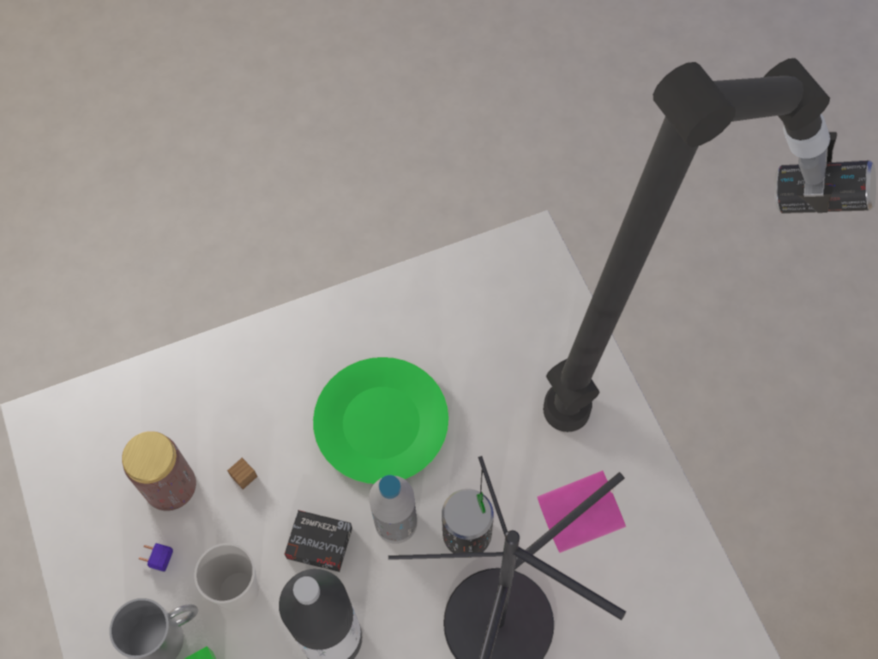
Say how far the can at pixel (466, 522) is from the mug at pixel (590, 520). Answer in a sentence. The straight-line distance between the can at pixel (466, 522) and the mug at pixel (590, 520) is 0.8ft.
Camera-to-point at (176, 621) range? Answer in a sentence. In this image, the depth of the point at (176, 621) is roughly 5.3ft.
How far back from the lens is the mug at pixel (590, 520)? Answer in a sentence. Relative to the camera, the mug at pixel (590, 520) sits at a depth of 4.6ft.
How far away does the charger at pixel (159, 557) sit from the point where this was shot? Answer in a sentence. The camera's distance to the charger at pixel (159, 557) comes out to 5.5ft.
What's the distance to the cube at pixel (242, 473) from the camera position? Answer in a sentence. In camera coordinates, the cube at pixel (242, 473) has a depth of 5.6ft.
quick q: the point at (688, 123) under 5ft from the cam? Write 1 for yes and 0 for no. 1
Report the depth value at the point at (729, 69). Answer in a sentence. In this image, the depth of the point at (729, 69) is roughly 10.1ft.
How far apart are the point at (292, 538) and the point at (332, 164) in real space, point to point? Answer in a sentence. The point at (292, 538) and the point at (332, 164) sit about 4.9ft from each other.
